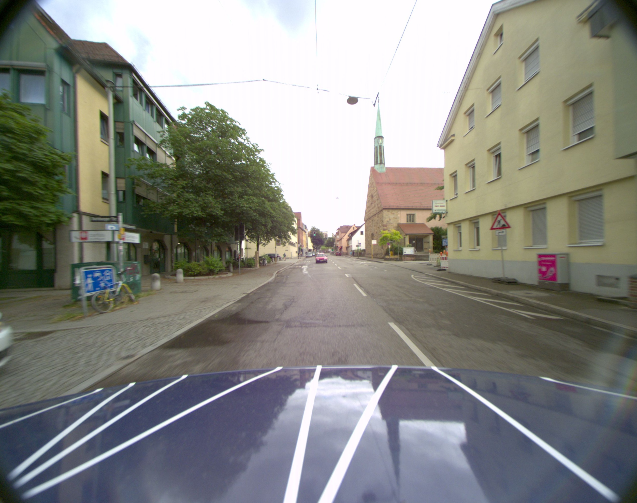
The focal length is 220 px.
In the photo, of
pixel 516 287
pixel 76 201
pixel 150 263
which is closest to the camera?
pixel 516 287

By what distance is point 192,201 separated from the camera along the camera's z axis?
1310 cm

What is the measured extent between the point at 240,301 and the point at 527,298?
31.3ft

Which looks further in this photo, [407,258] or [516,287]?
[407,258]

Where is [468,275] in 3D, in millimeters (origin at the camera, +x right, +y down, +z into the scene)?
(8079, 1167, 12117)

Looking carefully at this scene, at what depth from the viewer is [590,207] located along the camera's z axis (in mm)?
6692

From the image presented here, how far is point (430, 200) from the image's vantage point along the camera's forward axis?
41.6 m

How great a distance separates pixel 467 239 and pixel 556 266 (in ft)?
16.9

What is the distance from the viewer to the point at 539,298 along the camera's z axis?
7118 millimetres

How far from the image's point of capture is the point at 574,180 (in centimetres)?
673

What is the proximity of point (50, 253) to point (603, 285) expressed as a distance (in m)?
20.5

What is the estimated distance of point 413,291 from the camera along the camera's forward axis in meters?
9.35

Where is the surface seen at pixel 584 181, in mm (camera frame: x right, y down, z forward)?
(7627, -2084, 6436)

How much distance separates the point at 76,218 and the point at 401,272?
1852cm

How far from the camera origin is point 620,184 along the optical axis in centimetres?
573

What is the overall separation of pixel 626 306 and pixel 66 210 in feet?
63.5

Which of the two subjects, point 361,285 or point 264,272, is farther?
point 264,272

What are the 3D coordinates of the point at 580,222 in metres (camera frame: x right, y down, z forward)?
(8.10, -0.99, 6.95)

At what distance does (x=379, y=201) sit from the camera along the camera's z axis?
41.8m

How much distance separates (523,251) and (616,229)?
2.86 m

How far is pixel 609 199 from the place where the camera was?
602 centimetres

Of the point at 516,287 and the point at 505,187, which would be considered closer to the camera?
the point at 516,287

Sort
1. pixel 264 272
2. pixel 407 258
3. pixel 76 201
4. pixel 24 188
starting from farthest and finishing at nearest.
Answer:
pixel 407 258
pixel 264 272
pixel 76 201
pixel 24 188
